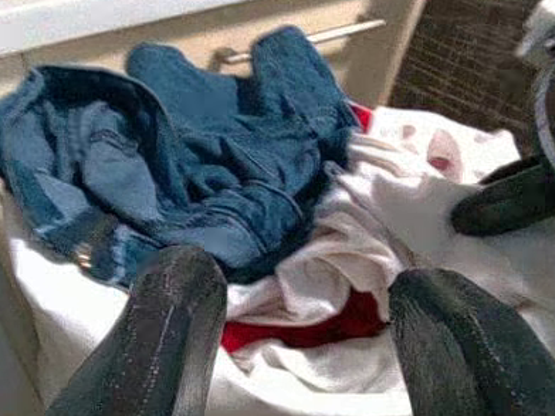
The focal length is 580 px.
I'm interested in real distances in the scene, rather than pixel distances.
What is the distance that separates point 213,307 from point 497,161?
361mm

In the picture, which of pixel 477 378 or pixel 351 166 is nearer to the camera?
pixel 477 378

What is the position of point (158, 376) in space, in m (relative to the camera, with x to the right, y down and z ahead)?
(-0.014, 0.019, 0.065)

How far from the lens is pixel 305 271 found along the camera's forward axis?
333 millimetres

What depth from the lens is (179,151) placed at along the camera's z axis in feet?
1.174

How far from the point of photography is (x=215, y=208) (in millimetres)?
325

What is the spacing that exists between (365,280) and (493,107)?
266 mm

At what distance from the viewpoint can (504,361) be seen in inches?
2.71

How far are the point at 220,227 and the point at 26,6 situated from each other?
276 millimetres

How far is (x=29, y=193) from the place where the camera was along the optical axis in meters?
0.284

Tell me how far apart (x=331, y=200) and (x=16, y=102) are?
7.49 inches

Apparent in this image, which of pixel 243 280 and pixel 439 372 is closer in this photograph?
pixel 439 372

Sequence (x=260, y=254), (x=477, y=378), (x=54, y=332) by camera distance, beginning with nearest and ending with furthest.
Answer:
(x=477, y=378)
(x=54, y=332)
(x=260, y=254)

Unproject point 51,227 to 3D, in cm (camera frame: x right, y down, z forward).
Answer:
(-11.1, 1.0, 27.9)

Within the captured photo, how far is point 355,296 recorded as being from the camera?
338mm

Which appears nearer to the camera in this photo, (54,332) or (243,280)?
(54,332)

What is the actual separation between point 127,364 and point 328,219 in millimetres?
279

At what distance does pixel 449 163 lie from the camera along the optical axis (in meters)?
0.409

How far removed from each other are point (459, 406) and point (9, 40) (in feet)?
1.564

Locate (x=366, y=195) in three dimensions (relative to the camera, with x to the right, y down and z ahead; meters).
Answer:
(0.052, -0.007, 0.343)

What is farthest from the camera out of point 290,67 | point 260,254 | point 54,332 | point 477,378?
point 290,67

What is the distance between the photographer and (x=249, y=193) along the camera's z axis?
0.335 metres

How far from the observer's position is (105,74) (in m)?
0.366
